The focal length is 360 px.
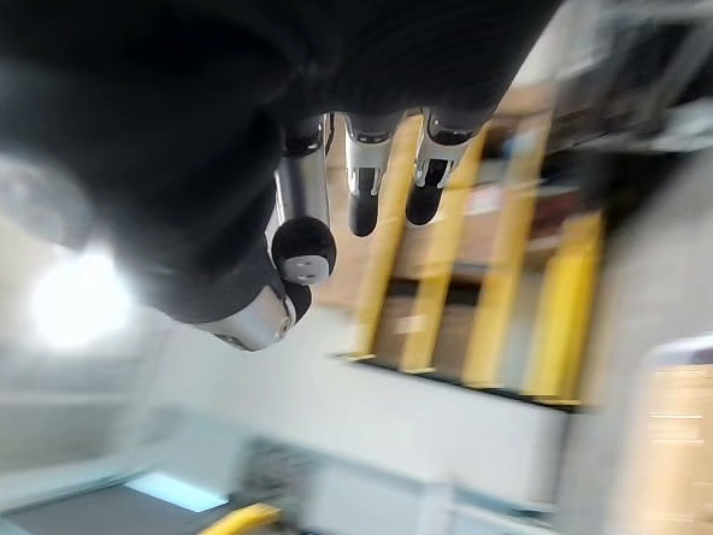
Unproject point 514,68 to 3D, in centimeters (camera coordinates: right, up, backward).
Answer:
(3.0, 3.8, -7.3)

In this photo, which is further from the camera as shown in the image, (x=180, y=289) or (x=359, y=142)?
(x=359, y=142)

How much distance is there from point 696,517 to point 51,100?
0.532 meters

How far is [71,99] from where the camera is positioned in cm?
4.2

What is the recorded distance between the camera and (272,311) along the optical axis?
120 mm

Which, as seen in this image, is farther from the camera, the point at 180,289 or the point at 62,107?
the point at 180,289

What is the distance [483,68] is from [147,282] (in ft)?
0.259

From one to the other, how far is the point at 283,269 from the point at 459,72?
0.285ft

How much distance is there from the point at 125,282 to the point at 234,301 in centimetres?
2.8

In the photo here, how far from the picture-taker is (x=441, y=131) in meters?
0.124

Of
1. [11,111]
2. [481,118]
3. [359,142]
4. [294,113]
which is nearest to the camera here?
[11,111]

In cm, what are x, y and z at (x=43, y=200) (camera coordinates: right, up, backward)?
(-4.7, 1.0, -5.2)

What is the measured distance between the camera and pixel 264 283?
104 millimetres

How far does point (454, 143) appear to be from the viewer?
0.129 meters

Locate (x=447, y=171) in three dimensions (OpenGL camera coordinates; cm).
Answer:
(3.8, 4.0, -15.6)

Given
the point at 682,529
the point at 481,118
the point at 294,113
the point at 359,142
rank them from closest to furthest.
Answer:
the point at 294,113
the point at 481,118
the point at 359,142
the point at 682,529

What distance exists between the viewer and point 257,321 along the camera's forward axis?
11.7cm

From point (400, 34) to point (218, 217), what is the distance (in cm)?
4.2

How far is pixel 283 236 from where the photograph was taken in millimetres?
129

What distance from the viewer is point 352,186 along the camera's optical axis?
0.155 metres

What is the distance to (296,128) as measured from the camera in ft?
0.321

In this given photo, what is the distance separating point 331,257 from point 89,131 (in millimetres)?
97

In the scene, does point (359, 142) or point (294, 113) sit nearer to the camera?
point (294, 113)
